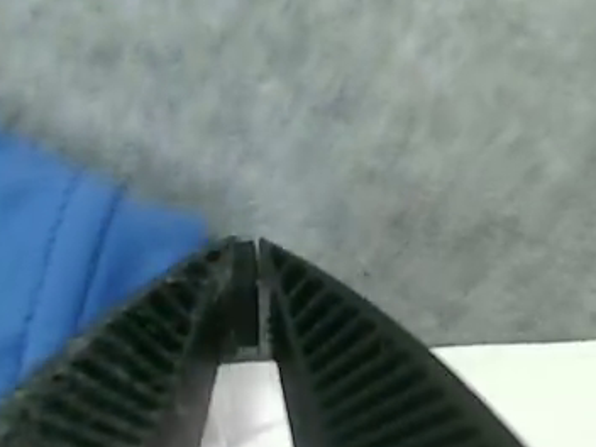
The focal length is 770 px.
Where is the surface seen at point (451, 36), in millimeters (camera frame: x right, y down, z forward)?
(29, -36, 144)

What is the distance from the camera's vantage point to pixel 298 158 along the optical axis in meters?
0.14

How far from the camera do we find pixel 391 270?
0.15m

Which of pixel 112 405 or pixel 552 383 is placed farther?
pixel 552 383

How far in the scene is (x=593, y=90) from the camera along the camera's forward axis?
151mm

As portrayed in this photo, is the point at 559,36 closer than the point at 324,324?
No

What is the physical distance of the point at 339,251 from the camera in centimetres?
15.0

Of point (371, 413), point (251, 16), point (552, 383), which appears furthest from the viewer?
point (552, 383)

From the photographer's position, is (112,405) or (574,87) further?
(574,87)

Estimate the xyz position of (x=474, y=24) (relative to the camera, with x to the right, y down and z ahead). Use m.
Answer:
(0.034, -0.038, 0.144)

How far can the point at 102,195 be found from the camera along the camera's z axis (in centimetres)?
13.4

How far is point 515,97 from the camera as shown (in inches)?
5.86

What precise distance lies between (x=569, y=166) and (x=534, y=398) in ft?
0.16

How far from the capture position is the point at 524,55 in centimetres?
14.7

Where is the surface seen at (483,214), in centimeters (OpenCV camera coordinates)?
(3.7, -0.2, 15.3)

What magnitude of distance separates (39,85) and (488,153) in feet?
0.28

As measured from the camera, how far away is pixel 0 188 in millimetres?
132

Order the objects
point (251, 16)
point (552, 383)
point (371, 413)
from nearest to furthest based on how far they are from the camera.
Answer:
point (371, 413) → point (251, 16) → point (552, 383)

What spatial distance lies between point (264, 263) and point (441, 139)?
4.5cm

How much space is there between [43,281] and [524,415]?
9.8cm

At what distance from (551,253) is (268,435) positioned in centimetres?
6.7

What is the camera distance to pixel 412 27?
0.14m

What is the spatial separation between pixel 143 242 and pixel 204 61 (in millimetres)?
34
